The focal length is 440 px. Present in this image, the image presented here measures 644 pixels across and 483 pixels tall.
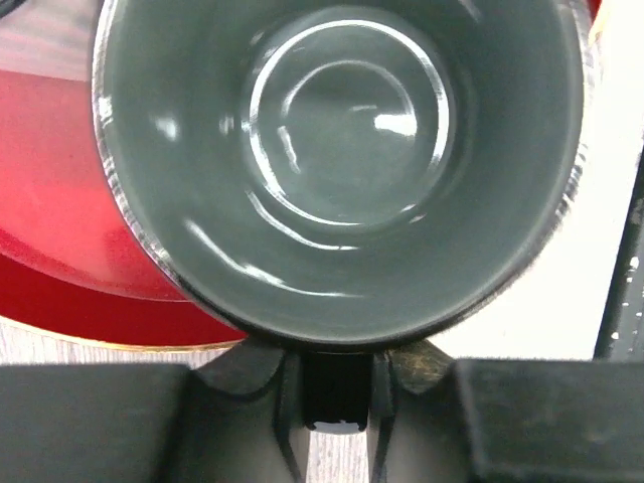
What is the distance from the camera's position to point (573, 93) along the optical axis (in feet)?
0.260

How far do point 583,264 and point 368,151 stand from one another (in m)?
0.107

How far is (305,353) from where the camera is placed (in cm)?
9.4

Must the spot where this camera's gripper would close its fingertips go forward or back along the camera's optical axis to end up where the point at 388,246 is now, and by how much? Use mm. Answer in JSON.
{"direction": "back", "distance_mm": 32}

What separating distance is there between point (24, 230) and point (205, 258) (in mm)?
127

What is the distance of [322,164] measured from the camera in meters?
0.134

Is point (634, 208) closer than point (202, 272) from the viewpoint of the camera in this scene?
No

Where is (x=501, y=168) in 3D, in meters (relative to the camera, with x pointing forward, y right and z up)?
(0.100, 0.042, 0.017)

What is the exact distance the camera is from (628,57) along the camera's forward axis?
15.2 cm

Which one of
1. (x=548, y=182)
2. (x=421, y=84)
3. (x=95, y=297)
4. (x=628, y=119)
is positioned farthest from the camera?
(x=95, y=297)

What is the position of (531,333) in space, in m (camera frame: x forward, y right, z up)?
(0.181, 0.090, -0.040)

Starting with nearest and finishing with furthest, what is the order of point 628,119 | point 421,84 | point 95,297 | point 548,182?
point 548,182, point 421,84, point 628,119, point 95,297

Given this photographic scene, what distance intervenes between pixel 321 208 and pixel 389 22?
5.8 cm

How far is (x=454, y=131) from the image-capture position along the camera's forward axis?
12.5cm

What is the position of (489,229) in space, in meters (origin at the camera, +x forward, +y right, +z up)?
(0.094, 0.037, 0.003)

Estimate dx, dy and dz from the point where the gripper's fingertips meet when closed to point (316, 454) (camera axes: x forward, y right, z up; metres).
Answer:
(0.053, -0.008, -0.081)

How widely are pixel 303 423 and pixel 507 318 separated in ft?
0.384

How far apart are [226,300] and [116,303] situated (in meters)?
0.110

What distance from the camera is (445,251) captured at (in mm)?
101

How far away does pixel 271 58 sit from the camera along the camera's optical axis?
0.129m

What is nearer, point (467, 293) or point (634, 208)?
point (467, 293)

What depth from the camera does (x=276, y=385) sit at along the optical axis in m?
0.067

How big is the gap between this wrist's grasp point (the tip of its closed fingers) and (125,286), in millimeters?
92

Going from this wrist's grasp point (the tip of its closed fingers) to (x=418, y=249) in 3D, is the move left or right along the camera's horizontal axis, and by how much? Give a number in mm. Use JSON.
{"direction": "right", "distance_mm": 19}

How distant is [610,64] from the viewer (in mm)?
153

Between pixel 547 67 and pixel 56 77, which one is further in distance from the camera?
pixel 56 77
